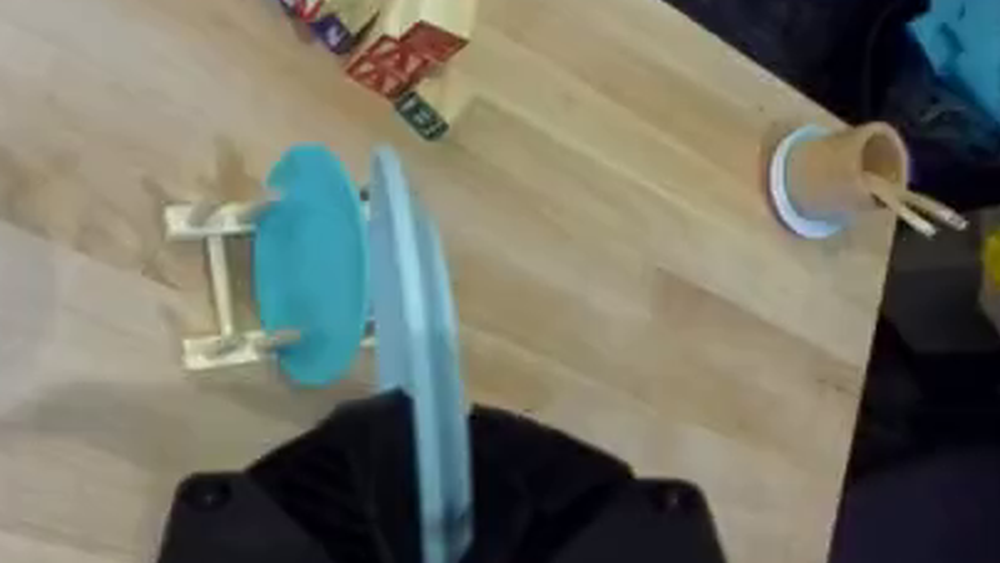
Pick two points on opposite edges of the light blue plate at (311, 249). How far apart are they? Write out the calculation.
Actual span ≈ 11.2 cm
Opposite edges: (311, 145), (311, 385)
Span in the image = 385 - 145 = 240 px
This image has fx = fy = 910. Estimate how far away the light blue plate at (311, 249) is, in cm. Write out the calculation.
Depth = focal length * actual span / span in the image = 910 * 11.2 / 240 = 42.5 cm
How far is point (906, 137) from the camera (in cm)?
173.0
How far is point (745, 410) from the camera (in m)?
0.637
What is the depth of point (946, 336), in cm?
172.5
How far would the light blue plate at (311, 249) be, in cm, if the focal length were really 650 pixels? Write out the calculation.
Depth = focal length * actual span / span in the image = 650 * 11.2 / 240 = 30.3 cm
